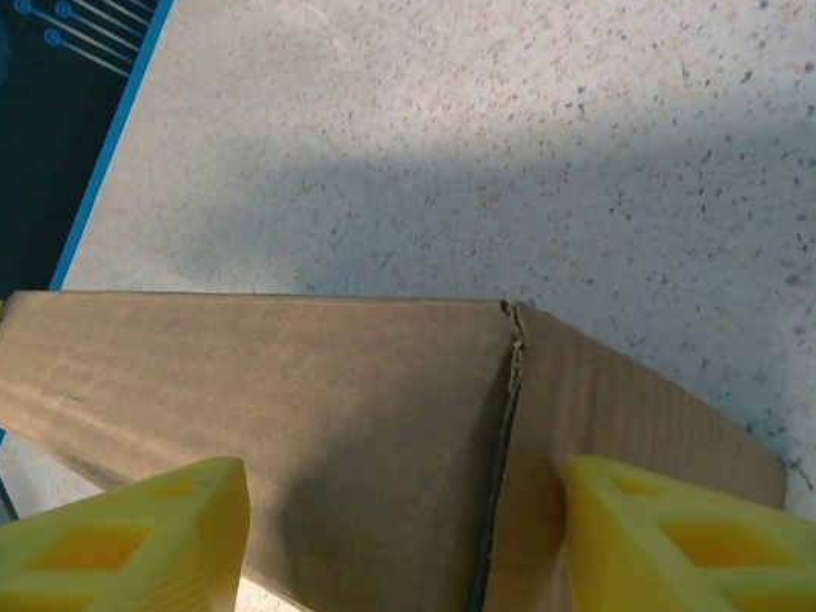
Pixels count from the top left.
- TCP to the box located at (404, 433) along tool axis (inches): 0.2
